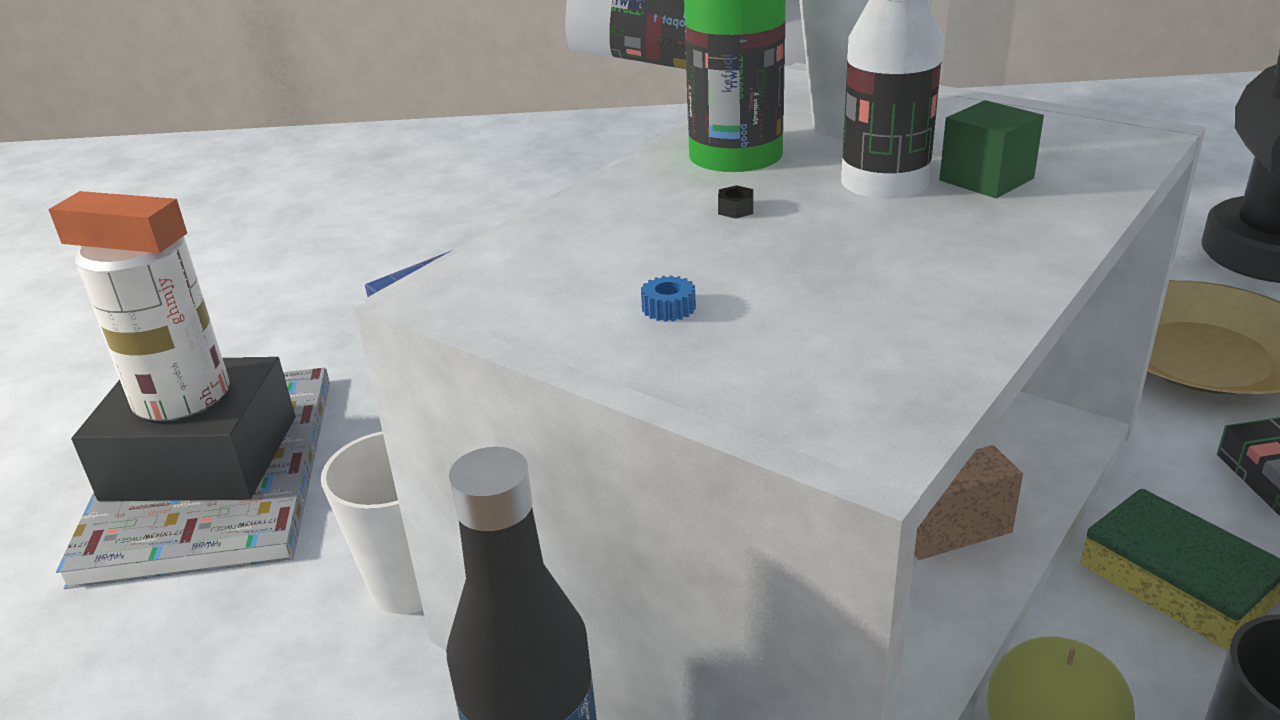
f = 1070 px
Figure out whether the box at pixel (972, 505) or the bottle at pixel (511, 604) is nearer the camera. The bottle sits closer.
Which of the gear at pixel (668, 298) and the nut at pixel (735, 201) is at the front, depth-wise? Closer: the gear
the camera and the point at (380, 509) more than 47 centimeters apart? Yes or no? yes
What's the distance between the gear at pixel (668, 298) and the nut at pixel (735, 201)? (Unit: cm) About 11.1 centimeters, straight-line.
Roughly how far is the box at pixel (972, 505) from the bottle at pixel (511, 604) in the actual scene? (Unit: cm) Close to 33.7 centimeters.
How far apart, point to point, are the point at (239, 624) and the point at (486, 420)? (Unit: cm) About 28.0 centimeters.
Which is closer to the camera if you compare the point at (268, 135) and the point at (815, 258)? Looks like the point at (815, 258).
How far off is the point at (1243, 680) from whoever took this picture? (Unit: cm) It's 49.2 centimeters away.
